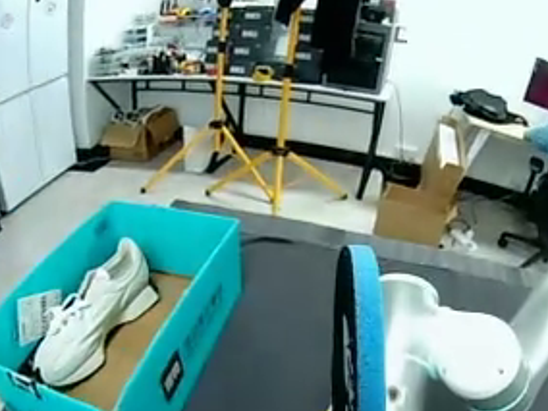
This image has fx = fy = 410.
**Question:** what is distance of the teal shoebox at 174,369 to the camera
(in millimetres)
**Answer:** 508 mm.

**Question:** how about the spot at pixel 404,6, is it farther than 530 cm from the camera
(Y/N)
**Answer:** N.

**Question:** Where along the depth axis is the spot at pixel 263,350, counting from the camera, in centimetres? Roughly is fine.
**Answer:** 64 cm.

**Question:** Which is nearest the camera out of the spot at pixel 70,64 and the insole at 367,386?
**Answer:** The insole at 367,386.

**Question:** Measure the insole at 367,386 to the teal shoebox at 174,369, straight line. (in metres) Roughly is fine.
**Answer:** 0.49 m.

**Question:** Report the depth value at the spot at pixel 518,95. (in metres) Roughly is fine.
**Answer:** 2.53 m.

